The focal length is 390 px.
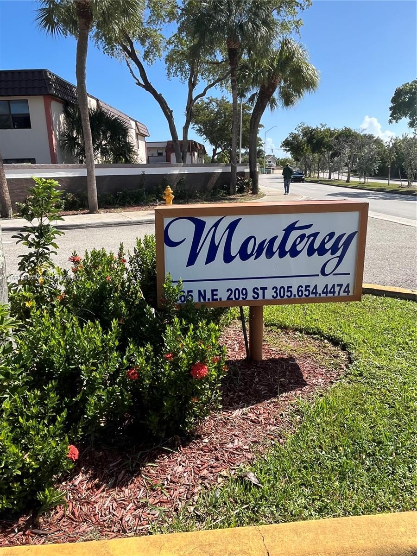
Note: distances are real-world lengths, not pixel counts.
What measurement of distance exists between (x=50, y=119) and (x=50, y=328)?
19.5m

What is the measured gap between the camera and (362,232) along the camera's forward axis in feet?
10.0

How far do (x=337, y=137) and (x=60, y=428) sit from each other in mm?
60382

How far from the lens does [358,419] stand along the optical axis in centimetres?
265

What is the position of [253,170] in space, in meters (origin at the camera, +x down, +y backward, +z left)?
(-6.08, -22.00, -2.55)

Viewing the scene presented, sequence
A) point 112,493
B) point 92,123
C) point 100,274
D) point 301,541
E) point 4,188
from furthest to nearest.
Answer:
point 92,123
point 4,188
point 100,274
point 112,493
point 301,541

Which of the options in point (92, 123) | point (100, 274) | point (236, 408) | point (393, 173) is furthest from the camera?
point (393, 173)

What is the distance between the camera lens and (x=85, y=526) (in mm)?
1882

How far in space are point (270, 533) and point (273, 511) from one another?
21 cm

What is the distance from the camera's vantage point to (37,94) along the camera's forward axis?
18078 millimetres

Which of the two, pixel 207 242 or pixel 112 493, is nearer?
pixel 112 493

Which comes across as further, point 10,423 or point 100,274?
point 100,274

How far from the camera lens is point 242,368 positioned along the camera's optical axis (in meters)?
3.34

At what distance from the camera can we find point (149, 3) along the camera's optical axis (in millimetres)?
21328

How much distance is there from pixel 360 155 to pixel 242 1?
29365 mm

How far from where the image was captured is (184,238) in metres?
2.86

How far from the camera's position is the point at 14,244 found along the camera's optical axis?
941 centimetres

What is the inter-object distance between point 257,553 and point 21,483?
115 cm

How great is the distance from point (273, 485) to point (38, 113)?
2076 cm

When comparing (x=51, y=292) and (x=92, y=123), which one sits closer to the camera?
(x=51, y=292)

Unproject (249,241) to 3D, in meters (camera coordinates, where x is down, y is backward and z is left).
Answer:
(-0.27, -2.93, -0.30)

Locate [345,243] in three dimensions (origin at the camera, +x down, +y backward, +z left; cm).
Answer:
(-28, -307, -108)

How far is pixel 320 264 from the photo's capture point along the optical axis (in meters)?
3.08
